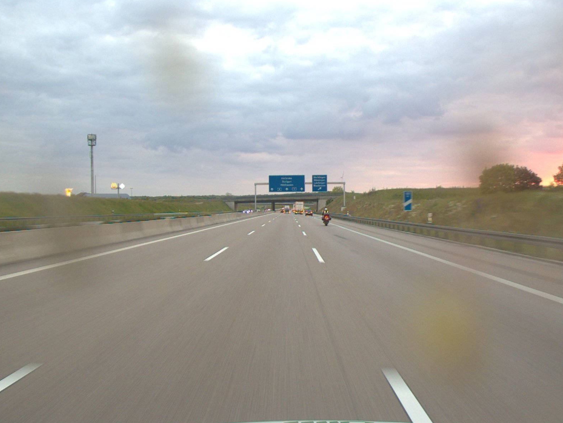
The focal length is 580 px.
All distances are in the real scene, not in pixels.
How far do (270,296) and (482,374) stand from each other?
5228mm

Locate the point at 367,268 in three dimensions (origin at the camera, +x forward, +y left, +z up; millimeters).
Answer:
(15151, -2272, -1429)

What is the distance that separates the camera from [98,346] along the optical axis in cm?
646

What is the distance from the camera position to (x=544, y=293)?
1073cm

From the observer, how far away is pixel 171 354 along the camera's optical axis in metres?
6.13

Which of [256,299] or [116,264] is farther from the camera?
[116,264]

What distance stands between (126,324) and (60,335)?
2.93 feet

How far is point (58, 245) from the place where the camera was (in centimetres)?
1869

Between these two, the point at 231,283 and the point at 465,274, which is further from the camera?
the point at 465,274

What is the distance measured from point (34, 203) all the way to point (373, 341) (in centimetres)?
7272

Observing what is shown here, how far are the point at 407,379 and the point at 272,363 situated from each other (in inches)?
53.4

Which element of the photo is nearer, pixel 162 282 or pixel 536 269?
pixel 162 282

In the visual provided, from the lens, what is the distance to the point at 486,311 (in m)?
8.82

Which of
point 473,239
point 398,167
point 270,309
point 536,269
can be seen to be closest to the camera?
point 270,309

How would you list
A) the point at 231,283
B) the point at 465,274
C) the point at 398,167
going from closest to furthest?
the point at 231,283 < the point at 465,274 < the point at 398,167

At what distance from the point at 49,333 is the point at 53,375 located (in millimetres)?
1946

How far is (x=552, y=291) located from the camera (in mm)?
11048

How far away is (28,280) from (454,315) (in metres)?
8.54

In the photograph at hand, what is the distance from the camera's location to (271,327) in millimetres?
7606

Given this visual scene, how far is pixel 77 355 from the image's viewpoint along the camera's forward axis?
19.8 ft

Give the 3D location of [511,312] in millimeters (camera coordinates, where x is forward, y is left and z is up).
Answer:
(8717, -3509, -1473)

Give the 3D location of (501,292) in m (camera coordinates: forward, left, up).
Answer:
(10.90, -4.21, -1.47)

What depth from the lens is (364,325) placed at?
25.3 feet
